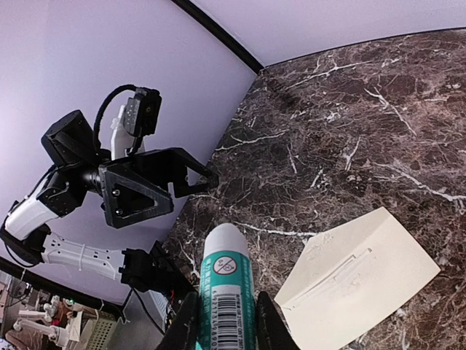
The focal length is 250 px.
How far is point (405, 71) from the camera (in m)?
0.37
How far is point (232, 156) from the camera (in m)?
0.69
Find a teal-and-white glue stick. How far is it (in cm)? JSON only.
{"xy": [227, 285], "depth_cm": 8.5}
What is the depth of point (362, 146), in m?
0.39
